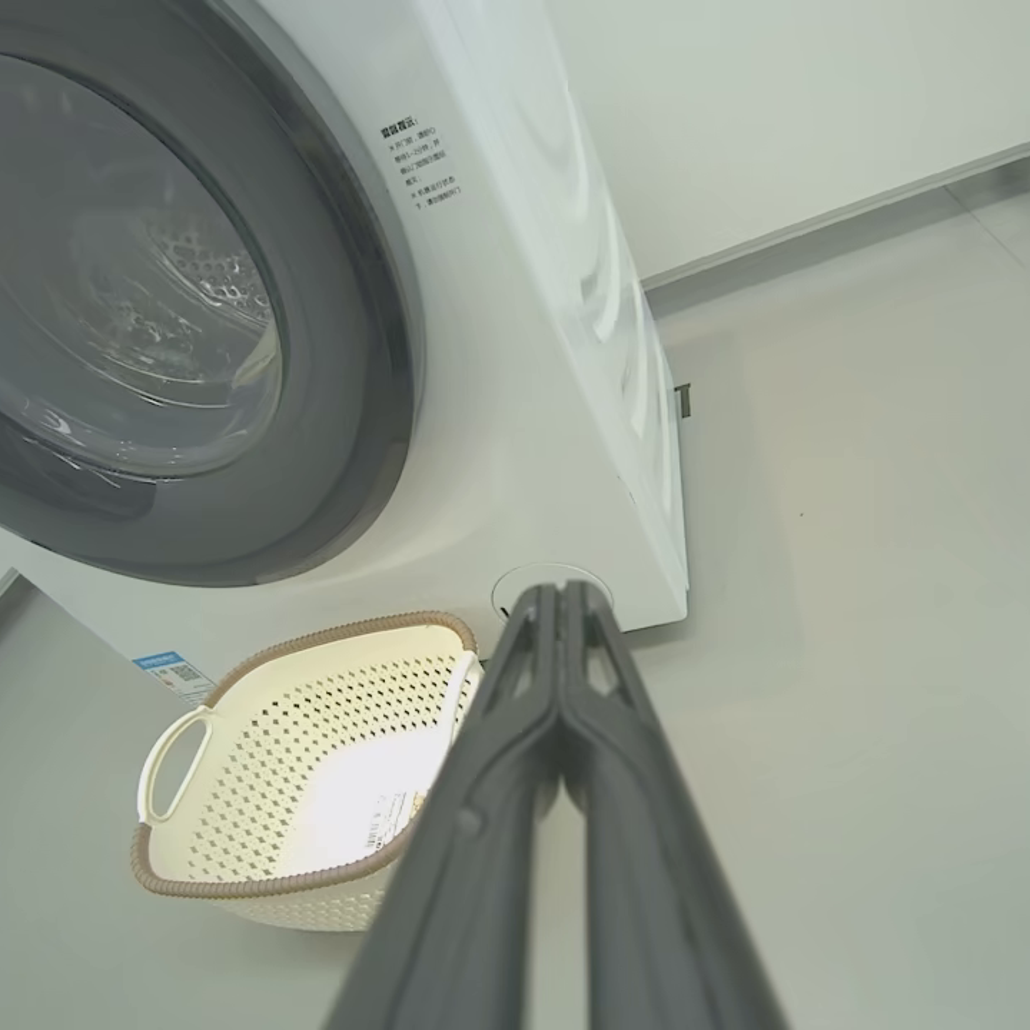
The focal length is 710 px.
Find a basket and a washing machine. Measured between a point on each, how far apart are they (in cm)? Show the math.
Basket: pixel (278, 839), depth: about 64.5 cm
Washing machine: pixel (298, 405), depth: about 47.3 cm
Offset in the image plane: about 38.2 cm
Depth offset = 64.5 - 47.3 = 17.2 cm
Distance = sqrt(offset in the image plane^2 + depth offset^2) = sqrt(38.2^2 + 17.2^2) = 41.9 cm
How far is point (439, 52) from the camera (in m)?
0.351
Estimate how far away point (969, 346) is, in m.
0.798
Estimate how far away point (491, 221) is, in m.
0.401
